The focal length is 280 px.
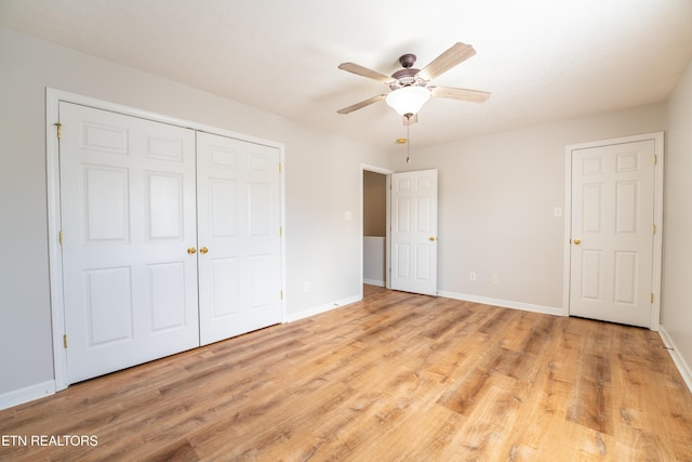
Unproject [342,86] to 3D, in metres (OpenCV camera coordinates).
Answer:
(-0.03, -1.32, 2.59)

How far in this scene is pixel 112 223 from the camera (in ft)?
7.42

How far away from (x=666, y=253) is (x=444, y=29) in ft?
10.5

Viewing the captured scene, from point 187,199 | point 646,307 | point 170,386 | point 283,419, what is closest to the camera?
point 283,419

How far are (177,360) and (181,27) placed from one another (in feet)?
8.46

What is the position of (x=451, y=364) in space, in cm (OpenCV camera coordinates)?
(88, 112, 238)

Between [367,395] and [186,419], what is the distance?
1.14 meters

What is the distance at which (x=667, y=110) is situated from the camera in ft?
9.71

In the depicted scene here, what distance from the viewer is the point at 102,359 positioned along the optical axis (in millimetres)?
2221

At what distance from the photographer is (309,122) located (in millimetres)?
3586

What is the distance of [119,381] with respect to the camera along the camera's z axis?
2160mm

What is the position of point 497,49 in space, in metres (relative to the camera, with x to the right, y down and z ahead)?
(1.10, -1.32, 2.07)

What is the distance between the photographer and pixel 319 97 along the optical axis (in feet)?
9.39

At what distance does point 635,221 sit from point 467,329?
87.8 inches

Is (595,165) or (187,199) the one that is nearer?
(187,199)

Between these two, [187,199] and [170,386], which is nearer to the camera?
[170,386]

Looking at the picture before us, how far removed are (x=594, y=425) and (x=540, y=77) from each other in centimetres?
260

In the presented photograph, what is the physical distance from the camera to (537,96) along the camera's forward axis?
2.86 meters

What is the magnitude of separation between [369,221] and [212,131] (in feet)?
14.0

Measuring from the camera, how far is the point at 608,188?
3311 millimetres

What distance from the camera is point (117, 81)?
2260 millimetres

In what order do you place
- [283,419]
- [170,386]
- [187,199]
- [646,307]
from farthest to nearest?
[646,307] → [187,199] → [170,386] → [283,419]

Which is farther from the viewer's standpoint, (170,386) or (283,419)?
(170,386)
